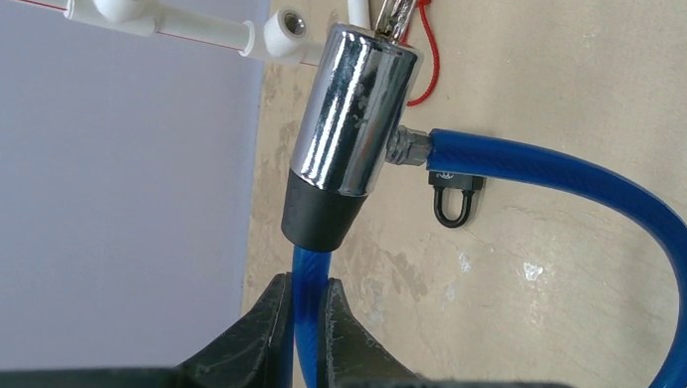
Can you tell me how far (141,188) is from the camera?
690 millimetres

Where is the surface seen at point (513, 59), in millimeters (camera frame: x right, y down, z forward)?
(154, -122, 396)

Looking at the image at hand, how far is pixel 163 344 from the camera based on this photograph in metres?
0.761

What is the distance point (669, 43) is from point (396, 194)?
0.278 m

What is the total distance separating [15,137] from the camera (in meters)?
0.573

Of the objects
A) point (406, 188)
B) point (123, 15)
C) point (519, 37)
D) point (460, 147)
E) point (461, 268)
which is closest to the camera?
point (460, 147)

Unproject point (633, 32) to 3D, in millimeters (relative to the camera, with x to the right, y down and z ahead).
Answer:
(214, -119, 323)

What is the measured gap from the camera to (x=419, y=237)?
47.4 cm

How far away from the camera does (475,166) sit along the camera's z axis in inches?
4.70

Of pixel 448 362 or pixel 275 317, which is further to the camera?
pixel 448 362

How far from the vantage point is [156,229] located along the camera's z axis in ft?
2.352

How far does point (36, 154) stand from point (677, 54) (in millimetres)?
726

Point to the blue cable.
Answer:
[600, 183]

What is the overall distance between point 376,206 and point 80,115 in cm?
45.5

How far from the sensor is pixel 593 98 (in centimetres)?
34.3

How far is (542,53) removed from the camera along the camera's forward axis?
1.232ft

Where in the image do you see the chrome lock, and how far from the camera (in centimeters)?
[351,118], 10.0 centimeters

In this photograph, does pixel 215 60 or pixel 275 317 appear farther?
pixel 215 60

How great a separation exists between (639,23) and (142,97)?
635mm
